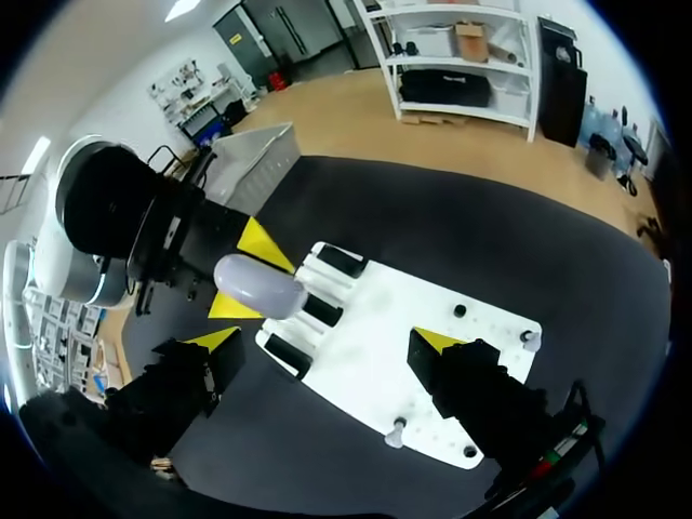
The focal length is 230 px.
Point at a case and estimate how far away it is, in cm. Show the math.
Position in the image: (260, 287)
Edge pixels: (250, 308), (269, 265)
Apparent size = √((269 − 250)² + (308 − 265)²) = 47 px
Actual size ≈ 2.4 cm
Depth = focal length × actual size / apparent size = 230 × 2.4 / 47 = 11.7 cm
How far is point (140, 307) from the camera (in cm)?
11.9
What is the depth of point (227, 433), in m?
0.213
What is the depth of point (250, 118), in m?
3.339
